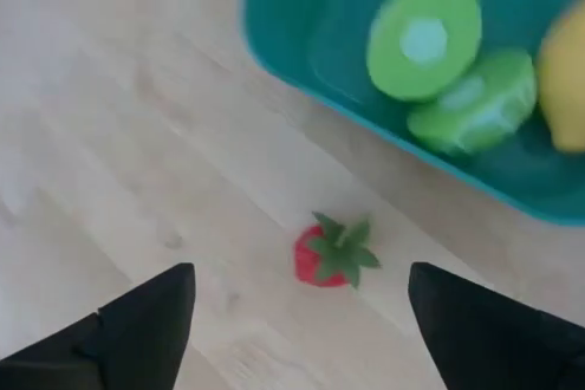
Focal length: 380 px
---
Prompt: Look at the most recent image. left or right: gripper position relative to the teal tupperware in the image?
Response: left

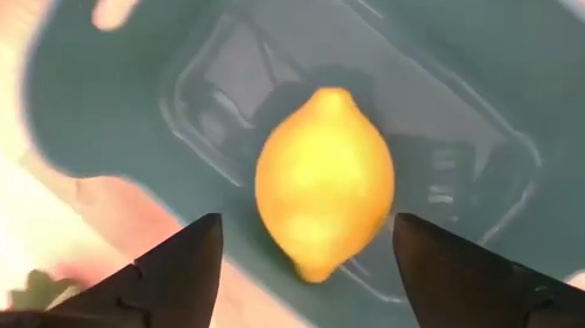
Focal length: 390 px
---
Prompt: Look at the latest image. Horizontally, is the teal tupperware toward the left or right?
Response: right

